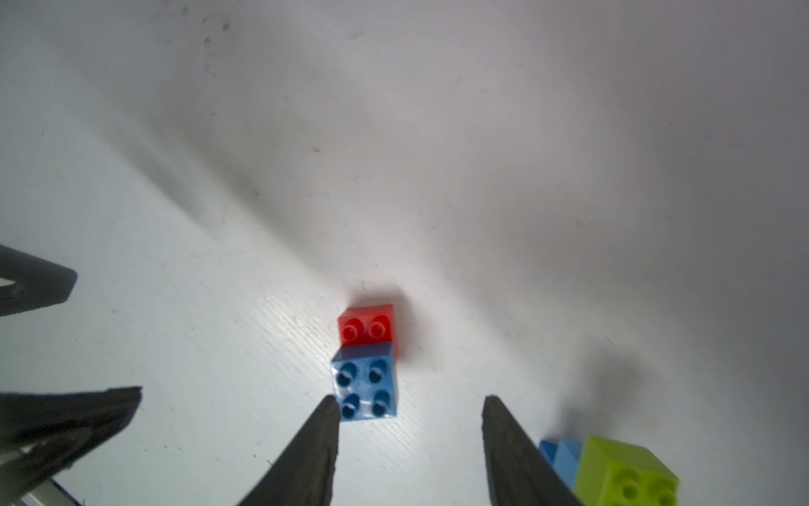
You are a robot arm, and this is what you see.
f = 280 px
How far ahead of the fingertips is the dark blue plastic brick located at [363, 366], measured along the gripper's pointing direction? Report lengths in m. Approx. 0.044 m.
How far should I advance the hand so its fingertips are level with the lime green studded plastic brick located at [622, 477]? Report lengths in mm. 9 mm or so.
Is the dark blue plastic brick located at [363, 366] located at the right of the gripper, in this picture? no
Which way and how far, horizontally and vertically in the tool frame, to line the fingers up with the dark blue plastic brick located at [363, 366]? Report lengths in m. Move 0.021 m left and 0.026 m down.
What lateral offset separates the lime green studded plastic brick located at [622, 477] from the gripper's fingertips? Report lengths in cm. Probably 9.6 cm right.
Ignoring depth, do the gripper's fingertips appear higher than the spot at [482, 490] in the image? Yes.
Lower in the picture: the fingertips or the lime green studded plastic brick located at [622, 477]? In the picture, the lime green studded plastic brick located at [622, 477] appears lower than the fingertips.
